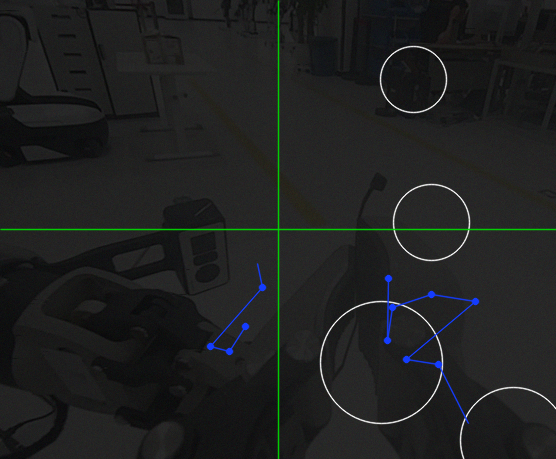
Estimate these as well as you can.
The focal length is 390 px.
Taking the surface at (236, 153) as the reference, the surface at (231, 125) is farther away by 0.63 metres.
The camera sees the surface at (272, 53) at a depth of 6.67 metres.
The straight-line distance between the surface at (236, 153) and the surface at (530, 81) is 3.32 metres.
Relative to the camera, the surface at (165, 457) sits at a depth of 0.07 metres.
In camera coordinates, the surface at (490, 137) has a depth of 3.42 metres.
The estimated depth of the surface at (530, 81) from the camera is 3.75 metres.
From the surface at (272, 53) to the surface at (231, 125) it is 3.56 metres.
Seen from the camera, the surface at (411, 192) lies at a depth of 2.44 metres.
